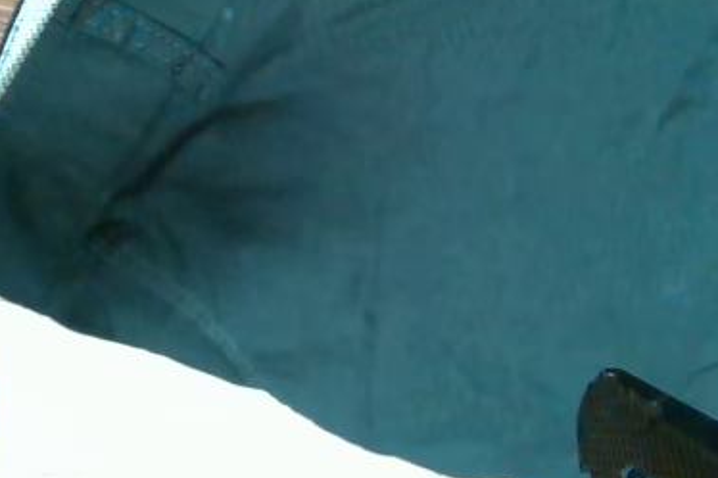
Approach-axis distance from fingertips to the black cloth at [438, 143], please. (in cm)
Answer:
About 13.1 centimeters.
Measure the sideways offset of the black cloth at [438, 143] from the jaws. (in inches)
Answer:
2.1 inches right.
